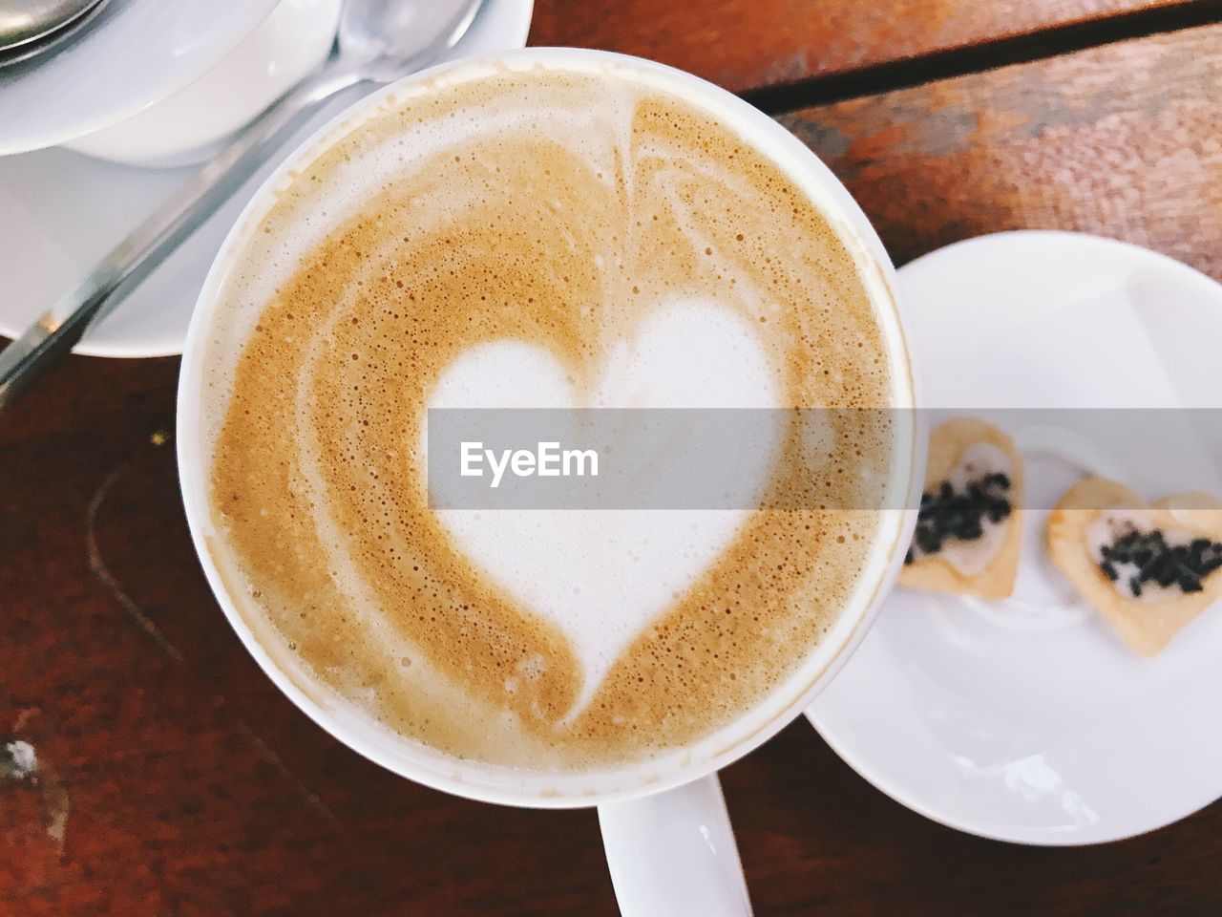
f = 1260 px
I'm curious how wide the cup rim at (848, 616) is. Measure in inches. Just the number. 3.7
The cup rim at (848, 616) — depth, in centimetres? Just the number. 16.3
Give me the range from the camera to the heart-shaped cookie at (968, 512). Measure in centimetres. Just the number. 21.0
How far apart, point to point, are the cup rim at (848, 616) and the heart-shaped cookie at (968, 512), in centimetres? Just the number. 5.6
